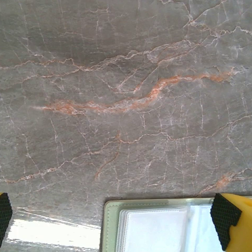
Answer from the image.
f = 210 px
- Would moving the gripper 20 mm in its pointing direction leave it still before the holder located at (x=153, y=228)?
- Yes.
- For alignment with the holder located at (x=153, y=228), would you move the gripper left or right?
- Right.
